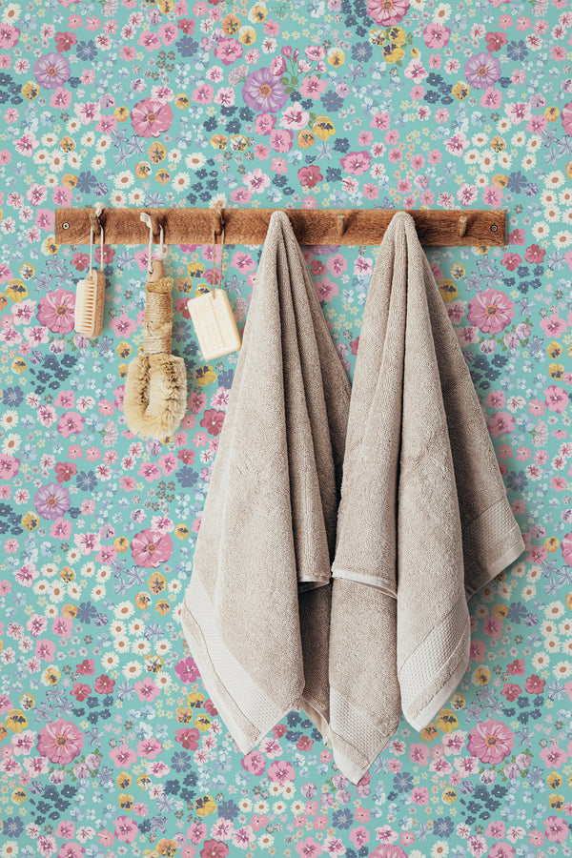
the beige towel at (409, 514) camera range = 109.8 cm
the wooden peg rail camera range = 122.1 cm
the loofah scrubber camera range = 119.1 cm
